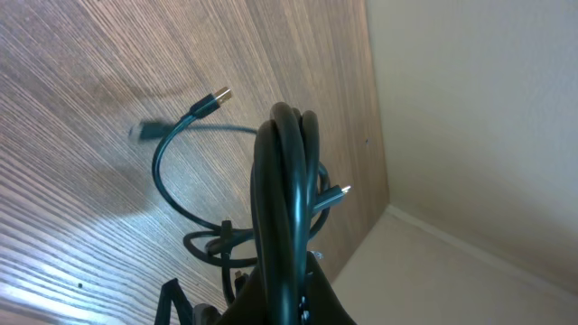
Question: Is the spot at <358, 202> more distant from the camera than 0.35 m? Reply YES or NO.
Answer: YES

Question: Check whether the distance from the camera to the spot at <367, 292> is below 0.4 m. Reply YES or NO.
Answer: NO

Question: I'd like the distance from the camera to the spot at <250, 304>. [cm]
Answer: 6.1

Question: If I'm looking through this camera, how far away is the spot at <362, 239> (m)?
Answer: 0.923

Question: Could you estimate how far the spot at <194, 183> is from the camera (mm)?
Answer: 392

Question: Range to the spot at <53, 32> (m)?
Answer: 0.238

